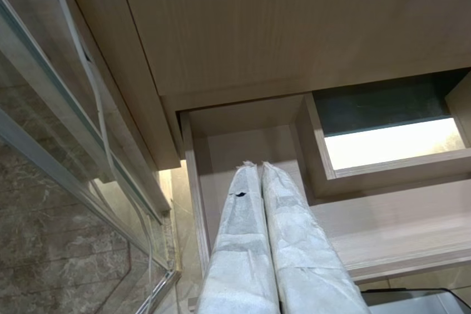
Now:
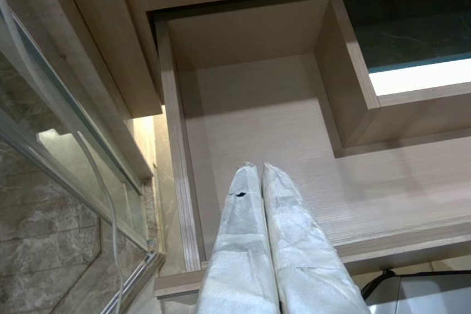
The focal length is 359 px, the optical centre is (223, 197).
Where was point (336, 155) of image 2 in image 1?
[309, 203]
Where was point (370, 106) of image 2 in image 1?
[328, 177]
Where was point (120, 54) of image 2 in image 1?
[155, 135]
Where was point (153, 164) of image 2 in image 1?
[170, 199]
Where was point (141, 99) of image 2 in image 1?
[165, 157]
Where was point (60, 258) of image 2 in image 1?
[99, 274]
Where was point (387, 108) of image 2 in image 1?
[341, 178]
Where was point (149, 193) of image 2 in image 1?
[168, 223]
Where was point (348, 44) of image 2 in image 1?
[315, 130]
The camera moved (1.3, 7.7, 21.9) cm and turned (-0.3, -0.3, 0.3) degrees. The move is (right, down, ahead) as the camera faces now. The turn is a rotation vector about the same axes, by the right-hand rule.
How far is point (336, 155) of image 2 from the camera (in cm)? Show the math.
In image 1: (309, 203)
Lens distortion: small
Without the rotation = (309, 203) rotated by (0.3, 0.3, -0.3) degrees = (311, 201)
Disparity in y = 201 - 155 = 46 px
Pixels from centre = 201 - 197 = 4 px
Depth = (focal length * move down - pixels from centre * move ahead) / disparity = (359 * 7.7 - 4 * 21.9) / 46 = (2764.3 - 87.6) / 46 = 2676.7 / 46 = 58.2 cm
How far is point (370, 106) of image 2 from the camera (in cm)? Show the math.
In image 1: (328, 177)
Lens distortion: small
Without the rotation = (328, 177) rotated by (0.3, 0.3, -0.3) degrees = (330, 175)
Disparity in y = 175 - 106 = 69 px
Pixels from centre = 175 - 197 = -22 px
Depth = (focal length * move down - pixels from centre * move ahead) / disparity = (359 * 7.7 - (-22) * 21.9) / 69 = (2764.3 - (-481.8)) / 69 = 3246.1 / 69 = 47.0 cm
